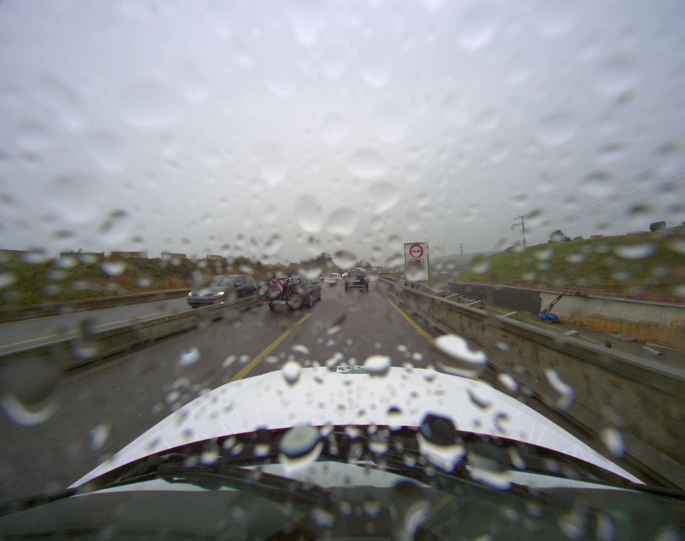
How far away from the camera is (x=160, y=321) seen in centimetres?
614

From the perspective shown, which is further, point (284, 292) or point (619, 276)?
point (619, 276)

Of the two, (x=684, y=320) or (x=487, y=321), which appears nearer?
(x=487, y=321)

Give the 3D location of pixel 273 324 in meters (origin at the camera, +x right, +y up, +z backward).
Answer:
(-2.13, -1.58, -7.39)

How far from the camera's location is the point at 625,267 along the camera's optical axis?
4581 centimetres

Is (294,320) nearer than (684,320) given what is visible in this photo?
Yes

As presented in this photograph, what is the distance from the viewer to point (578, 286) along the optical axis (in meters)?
50.3

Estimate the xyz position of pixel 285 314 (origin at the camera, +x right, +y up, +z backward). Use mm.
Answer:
(-2229, -1628, -9227)

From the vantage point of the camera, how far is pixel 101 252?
25.1m

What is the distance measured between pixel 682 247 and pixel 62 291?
7517cm

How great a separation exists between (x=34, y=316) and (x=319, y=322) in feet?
34.9

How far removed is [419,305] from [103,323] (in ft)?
33.5

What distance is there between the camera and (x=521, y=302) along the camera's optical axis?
6532cm

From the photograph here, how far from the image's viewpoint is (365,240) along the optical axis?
543 inches

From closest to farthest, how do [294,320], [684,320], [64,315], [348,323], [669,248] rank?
[348,323], [294,320], [64,315], [684,320], [669,248]

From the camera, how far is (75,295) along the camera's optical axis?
54.7 ft

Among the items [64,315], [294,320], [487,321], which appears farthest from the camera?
[64,315]

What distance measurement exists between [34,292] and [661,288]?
65.7 m

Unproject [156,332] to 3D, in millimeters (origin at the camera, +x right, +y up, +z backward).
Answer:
(-4483, -1476, -6032)

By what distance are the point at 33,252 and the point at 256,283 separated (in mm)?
26641

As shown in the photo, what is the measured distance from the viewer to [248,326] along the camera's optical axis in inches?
352

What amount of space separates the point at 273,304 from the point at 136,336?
13.5 ft

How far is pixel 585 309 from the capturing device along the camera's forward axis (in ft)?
146
